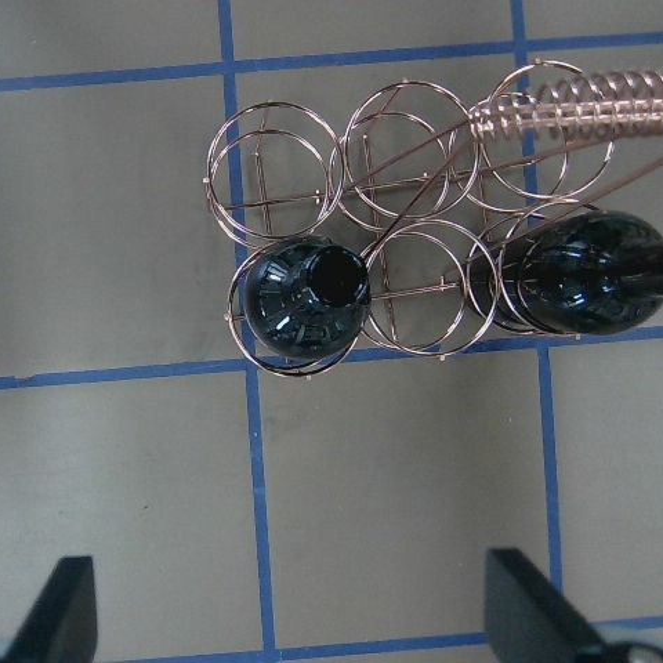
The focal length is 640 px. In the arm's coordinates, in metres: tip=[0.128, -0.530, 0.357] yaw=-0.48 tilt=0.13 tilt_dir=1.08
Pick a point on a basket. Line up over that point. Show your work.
Basket: at (401, 180)
Going straight down, the gripper lands at: (254, 420)
Gap right in the picture ≈ 0.123 m
Gap up in the picture ≈ 0.191 m
Picture right, in the arm's axes = (cos(yaw), sin(yaw)) = (cos(-0.48), sin(-0.48)) = (0.887, -0.462)
Picture up, in the arm's axes = (-sin(yaw), cos(yaw)) = (0.462, 0.887)
Move = gap right · picture right + gap up · picture up = 0.123 · (0.887, -0.462) + 0.191 · (0.462, 0.887) = (0.197, 0.113) m
New position = tip + move = (0.128, -0.530) + (0.197, 0.113) = (0.325, -0.417) m
Distance to move = √(0.197² + 0.113²) = 0.227 m
Lined up to begin with (within 0.02 m)? 0.227 ≥ 0.02, so no
